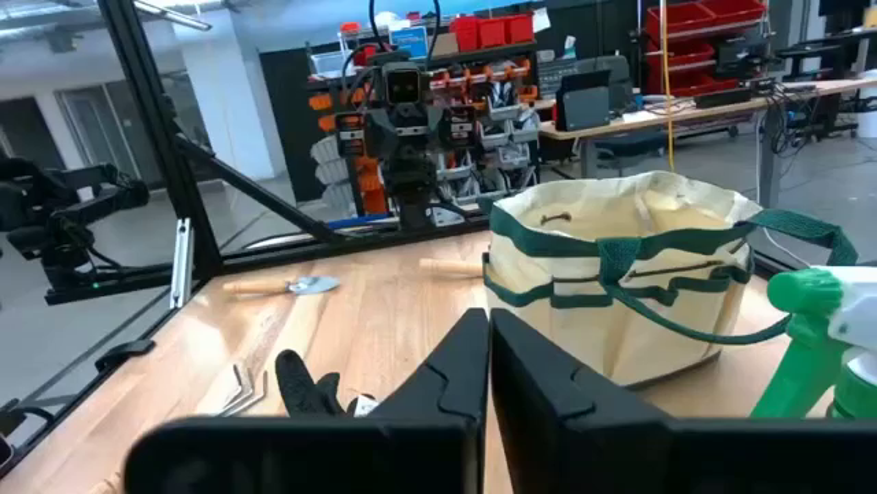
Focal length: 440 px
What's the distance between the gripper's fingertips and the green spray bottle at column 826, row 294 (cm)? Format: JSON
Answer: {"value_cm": 11.7}
